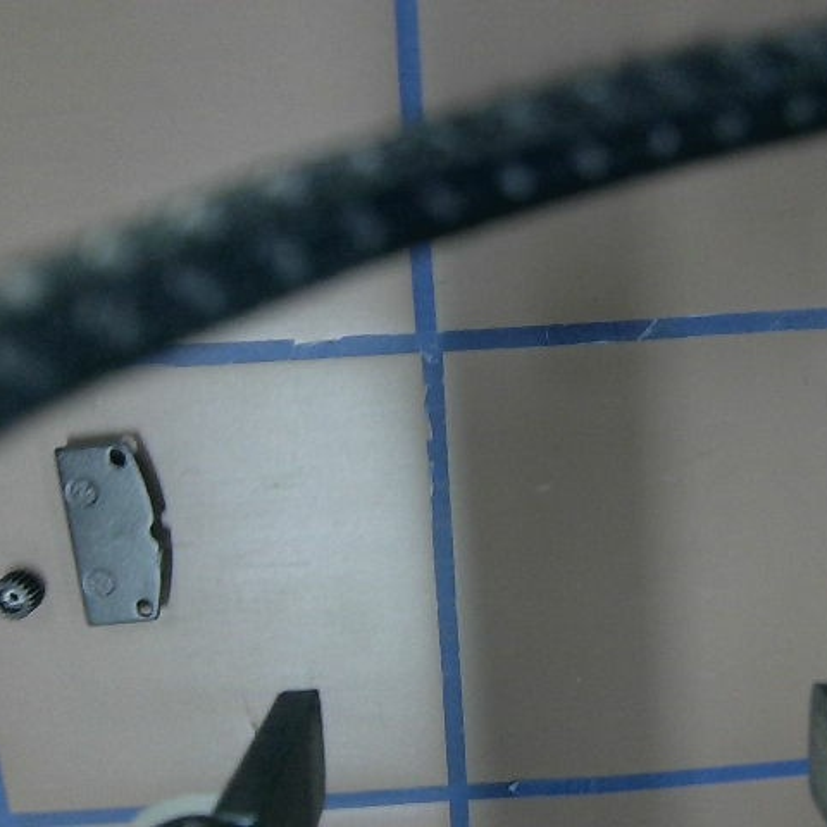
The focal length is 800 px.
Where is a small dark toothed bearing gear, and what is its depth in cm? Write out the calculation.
Position in the image: (18, 593)
Edges: (6, 576), (31, 609)
Apparent size = √((31 - 6)² + (609 - 576)²) = 41 px
True size ≈ 2.0 cm
Distance = focal length · true size / apparent size = 800 · 2.0 / 41 = 39.0 cm
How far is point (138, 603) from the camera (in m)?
0.390
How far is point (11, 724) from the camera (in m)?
0.411
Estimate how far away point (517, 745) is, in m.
0.424
